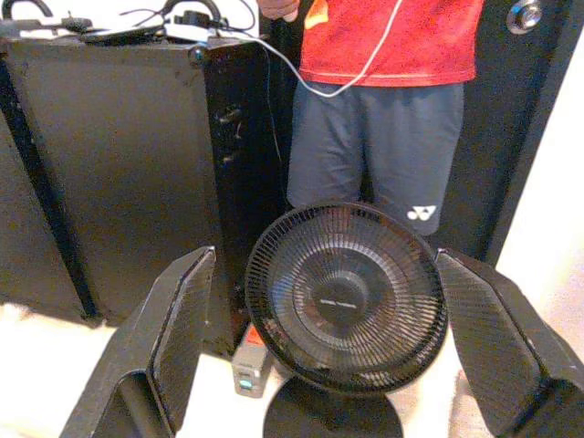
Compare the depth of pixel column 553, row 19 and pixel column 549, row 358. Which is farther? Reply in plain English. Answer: The more distant is pixel column 553, row 19.
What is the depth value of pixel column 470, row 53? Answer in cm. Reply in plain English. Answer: Around 65.9 cm.
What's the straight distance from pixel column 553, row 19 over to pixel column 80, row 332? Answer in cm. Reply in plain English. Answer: About 137.4 cm apart.
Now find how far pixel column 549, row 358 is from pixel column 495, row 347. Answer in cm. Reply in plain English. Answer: The distance is about 1.3 cm.
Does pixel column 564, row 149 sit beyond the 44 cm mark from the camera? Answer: Yep
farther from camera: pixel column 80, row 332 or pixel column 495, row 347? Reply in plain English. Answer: Probably pixel column 80, row 332.
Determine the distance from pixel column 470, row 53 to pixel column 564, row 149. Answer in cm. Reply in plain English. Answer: About 36.5 cm.
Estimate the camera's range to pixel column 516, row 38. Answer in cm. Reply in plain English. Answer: 79.9 cm, roughly.
